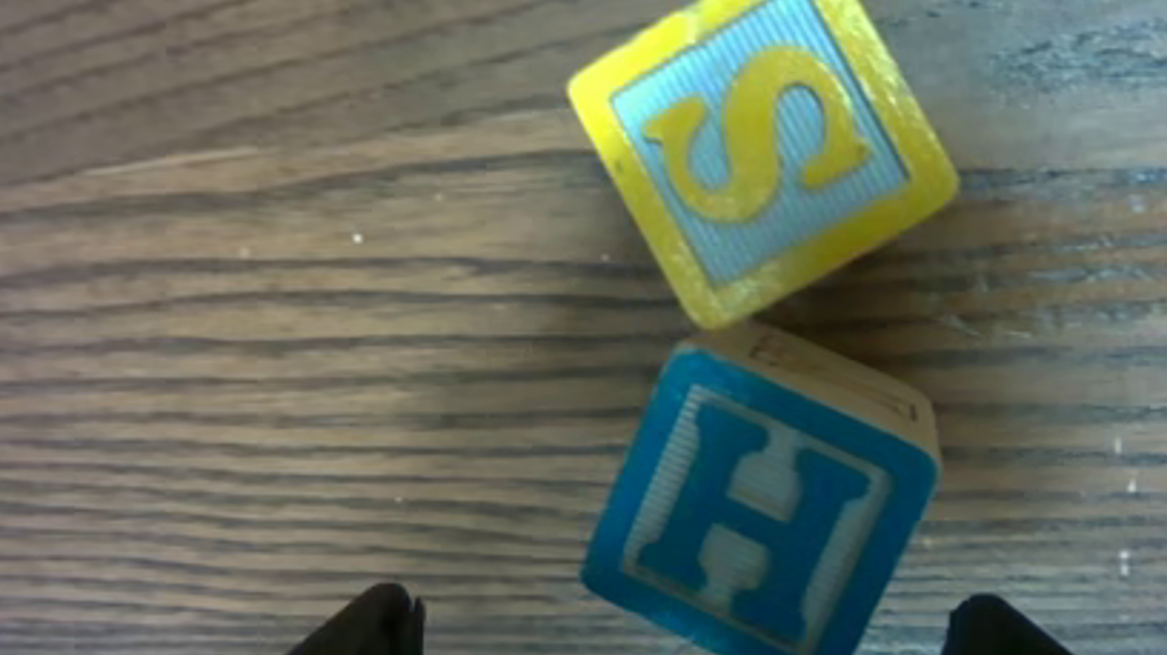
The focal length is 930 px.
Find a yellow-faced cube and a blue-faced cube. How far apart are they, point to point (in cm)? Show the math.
Yellow-faced cube: at (762, 135), depth ≈ 9.3 cm
Blue-faced cube: at (776, 484), depth ≈ 9.7 cm
Offset in the image plane ≈ 3.6 cm
Depth offset = 9.7 - 9.3 = 0.4 cm
Straight-line distance = √(offset in the image plane² + depth offset²) = √(3.6² + 0.4²) = 3.6 cm
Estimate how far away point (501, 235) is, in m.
0.132
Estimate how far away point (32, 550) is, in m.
0.153
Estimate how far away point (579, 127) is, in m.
0.128
